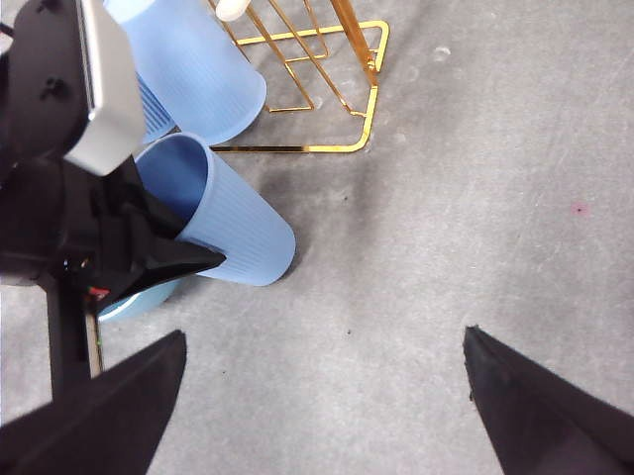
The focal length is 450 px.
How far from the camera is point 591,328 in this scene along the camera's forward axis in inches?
9.91

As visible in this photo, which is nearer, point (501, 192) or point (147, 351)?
point (147, 351)

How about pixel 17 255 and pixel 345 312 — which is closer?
pixel 17 255

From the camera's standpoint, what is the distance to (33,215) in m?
0.175

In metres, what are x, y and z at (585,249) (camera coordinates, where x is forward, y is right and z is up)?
(0.267, 0.155, -0.008)

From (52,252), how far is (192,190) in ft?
0.372

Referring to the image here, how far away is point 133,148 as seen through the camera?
15.6 cm

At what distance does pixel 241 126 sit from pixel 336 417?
0.227 m

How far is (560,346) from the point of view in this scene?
0.254 m

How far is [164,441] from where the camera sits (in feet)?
1.089

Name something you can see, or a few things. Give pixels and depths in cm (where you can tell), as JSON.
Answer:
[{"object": "bowl", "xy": [140, 298]}, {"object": "cup", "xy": [239, 223], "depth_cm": 25.5}, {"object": "cupboard", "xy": [372, 102], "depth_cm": 36.4}]

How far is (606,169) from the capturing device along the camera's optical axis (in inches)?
10.96

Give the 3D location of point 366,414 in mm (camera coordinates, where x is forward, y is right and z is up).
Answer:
(283, 26, -113)

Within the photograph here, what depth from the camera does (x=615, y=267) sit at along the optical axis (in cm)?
25.8

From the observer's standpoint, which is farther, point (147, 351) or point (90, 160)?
point (90, 160)

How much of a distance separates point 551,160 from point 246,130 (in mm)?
255

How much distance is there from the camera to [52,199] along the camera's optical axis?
18.2 centimetres

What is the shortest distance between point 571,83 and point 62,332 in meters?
0.333
